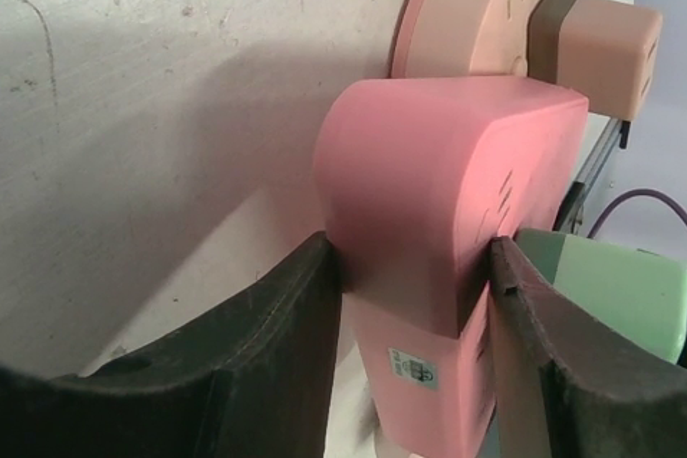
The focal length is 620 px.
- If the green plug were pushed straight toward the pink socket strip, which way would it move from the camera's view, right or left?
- Left
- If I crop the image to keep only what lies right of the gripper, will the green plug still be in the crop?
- Yes
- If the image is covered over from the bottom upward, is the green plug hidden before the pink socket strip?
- Yes
